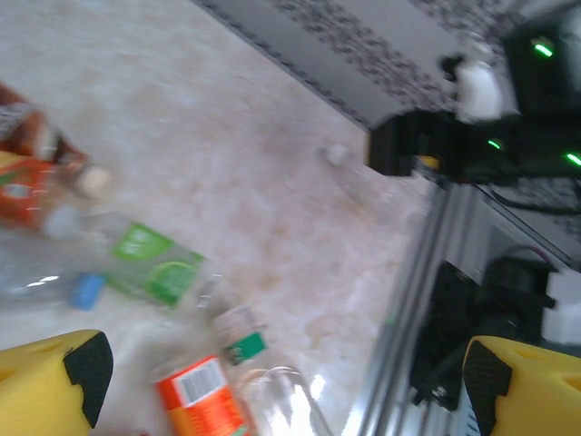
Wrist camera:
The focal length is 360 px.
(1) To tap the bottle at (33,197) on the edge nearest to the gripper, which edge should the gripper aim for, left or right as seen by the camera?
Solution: right
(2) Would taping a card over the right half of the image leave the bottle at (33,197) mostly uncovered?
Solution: yes
